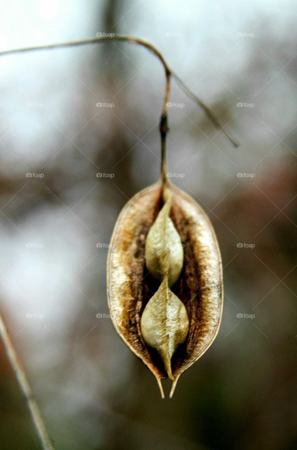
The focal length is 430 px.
Measured across, the seed inside pod located at (165, 324) comes to 0.9 cm.
In the real scene, the seed inside pod located at (165, 324) and the translucent seed membrane located at (165, 301) are separated by 0.4 cm, point to point.
Judging from the image, the open seed pod located at (149, 287) is about 4.8 cm long.
The estimated width of the open seed pod located at (149, 287) is 2.5 cm.
In the real world, the longest dimension of the translucent seed membrane located at (165, 301) is about 3.9 cm.
The true width of the thin stem located at (204, 108) is 0.1 cm.
